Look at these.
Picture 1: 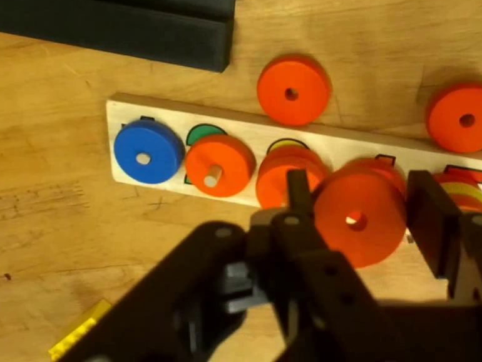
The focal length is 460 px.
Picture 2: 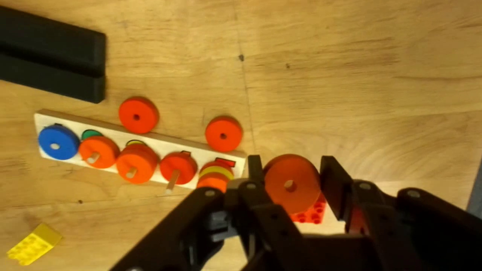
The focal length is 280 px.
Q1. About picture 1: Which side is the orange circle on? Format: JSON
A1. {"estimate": "right"}

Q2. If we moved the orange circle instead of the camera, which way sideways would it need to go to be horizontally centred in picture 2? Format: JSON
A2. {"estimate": "right"}

